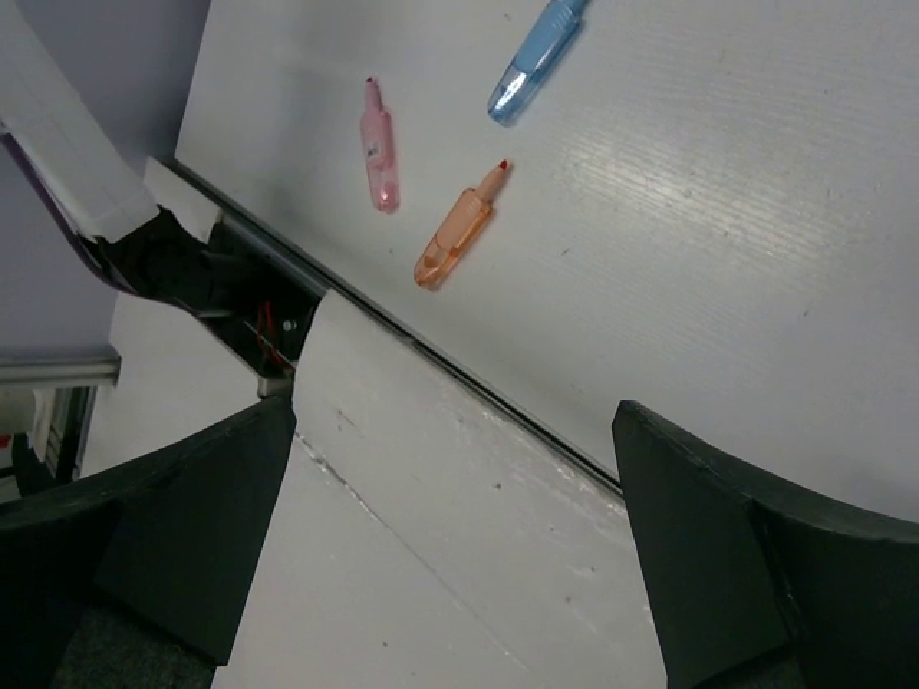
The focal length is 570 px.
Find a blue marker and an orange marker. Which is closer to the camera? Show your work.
Blue marker: at (553, 32), depth ≈ 36.4 cm
Orange marker: at (470, 214), depth ≈ 40.7 cm
Compare the depths: 36.4 < 40.7
Closer: blue marker
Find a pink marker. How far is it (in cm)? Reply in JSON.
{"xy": [378, 121], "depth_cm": 46.5}
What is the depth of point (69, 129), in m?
0.397
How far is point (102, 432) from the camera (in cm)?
81.5
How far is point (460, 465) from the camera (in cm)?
41.8
